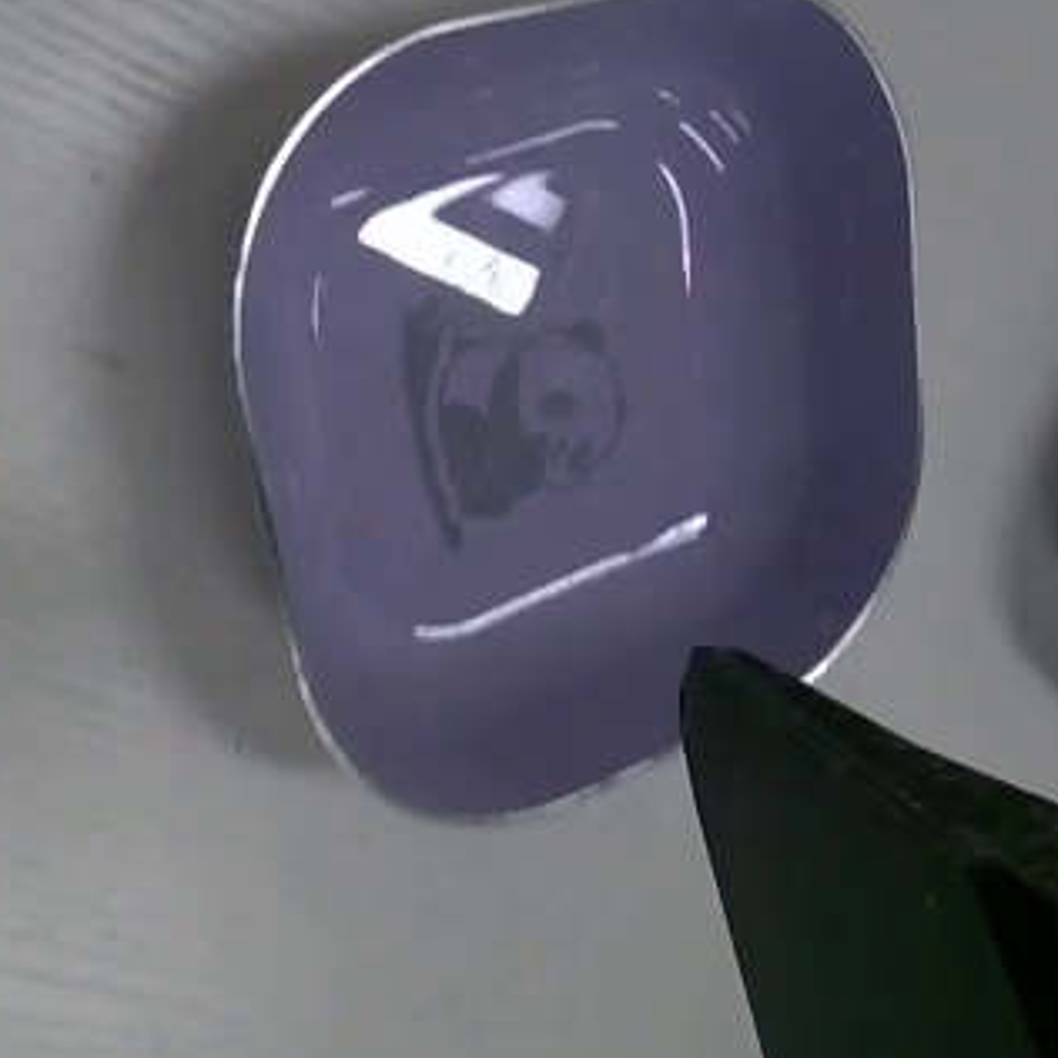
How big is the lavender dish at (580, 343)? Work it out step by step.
Actual size ~ 14.2 cm
Opposite edges: (527, 12), (659, 751)
Size in the image = sqrt((659 - 527)**2 + (751 - 12)**2) = 751 px
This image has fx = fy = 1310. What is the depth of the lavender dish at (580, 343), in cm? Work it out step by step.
Distance from the camera = focal length * actual size / size in the image = 1310 * 14.2 / 751 = 24.8 cm
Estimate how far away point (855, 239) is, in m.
0.257
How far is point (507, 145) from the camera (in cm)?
23.9
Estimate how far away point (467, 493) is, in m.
0.262
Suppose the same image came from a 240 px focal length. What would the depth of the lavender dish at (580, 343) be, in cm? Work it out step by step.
Distance from the camera = focal length * actual size / size in the image = 240 * 14.2 / 751 = 4.5 cm
